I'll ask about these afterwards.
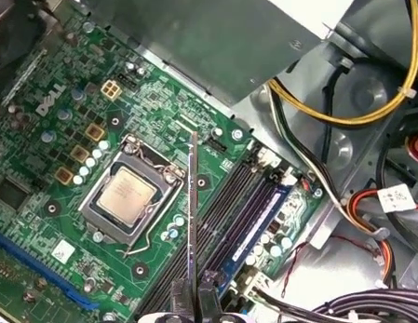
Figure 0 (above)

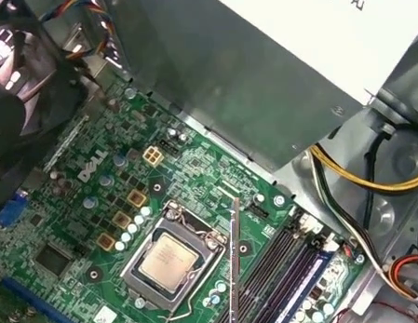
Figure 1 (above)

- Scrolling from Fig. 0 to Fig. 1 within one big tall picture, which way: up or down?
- up
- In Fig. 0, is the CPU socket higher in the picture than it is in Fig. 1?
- yes
